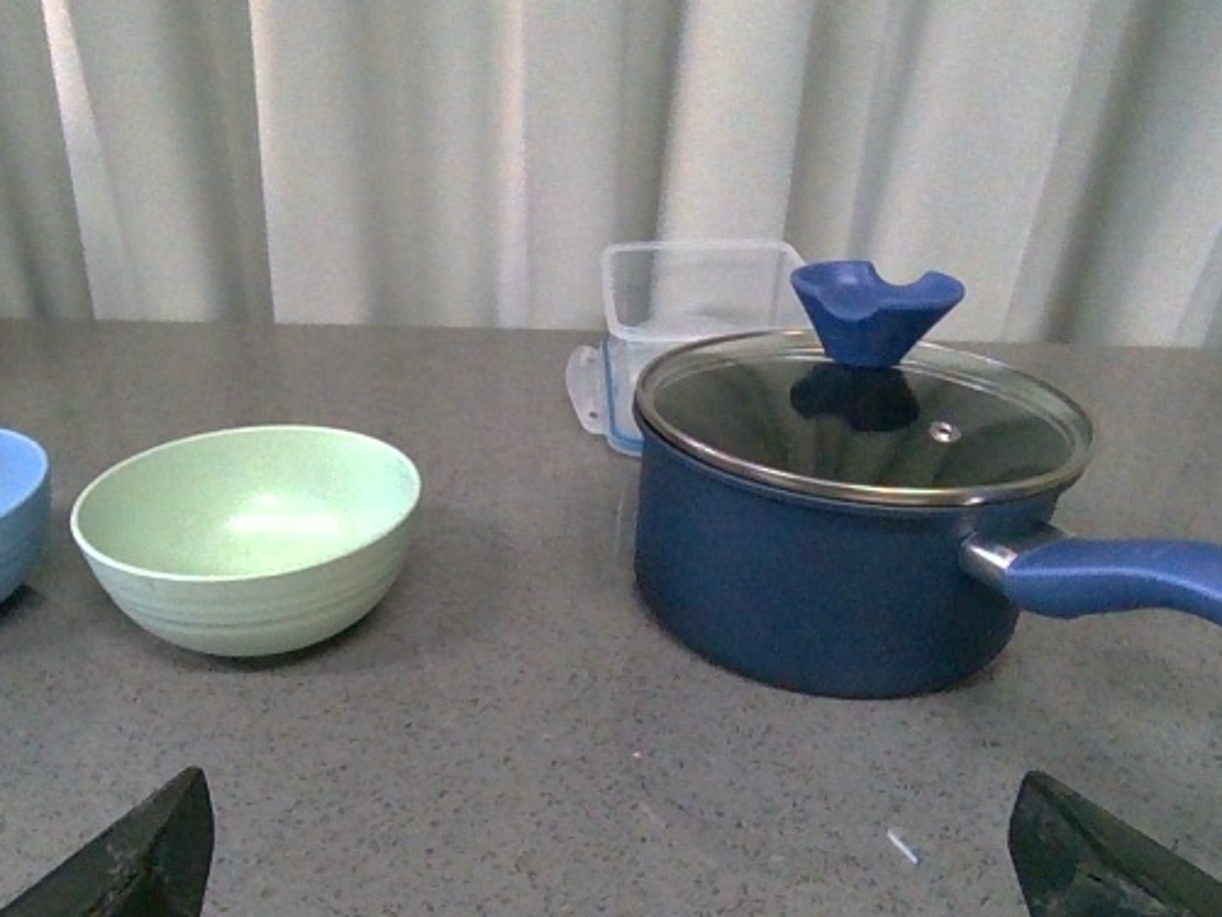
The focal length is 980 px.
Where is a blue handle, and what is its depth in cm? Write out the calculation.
Location: (867, 320)
Opposite edges: (808, 314), (945, 314)
Apparent size = 945 - 808 = 137 px
True size ~ 4.7 cm
Distance from the camera = focal length * true size / apparent size = 980 * 4.7 / 137 = 33.6 cm
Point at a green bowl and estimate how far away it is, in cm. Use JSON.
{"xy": [245, 540], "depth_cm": 43.8}
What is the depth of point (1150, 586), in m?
0.271
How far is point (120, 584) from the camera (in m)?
0.343
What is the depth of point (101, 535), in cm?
37.8
